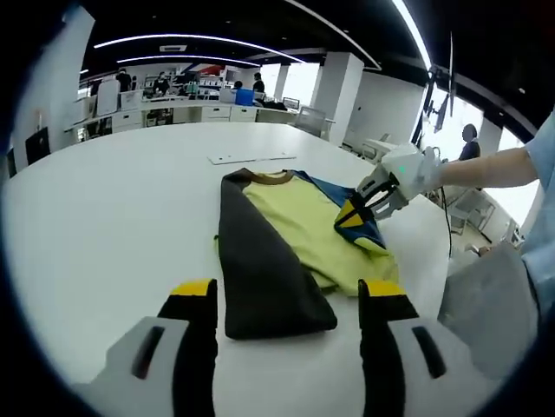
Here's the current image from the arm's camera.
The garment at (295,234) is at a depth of 0.279 metres.
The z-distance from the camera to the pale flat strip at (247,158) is 0.521 metres.
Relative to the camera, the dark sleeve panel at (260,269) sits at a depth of 0.185 metres.
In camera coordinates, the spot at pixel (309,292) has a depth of 0.162 metres.
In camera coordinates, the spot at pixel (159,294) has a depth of 0.146 metres.
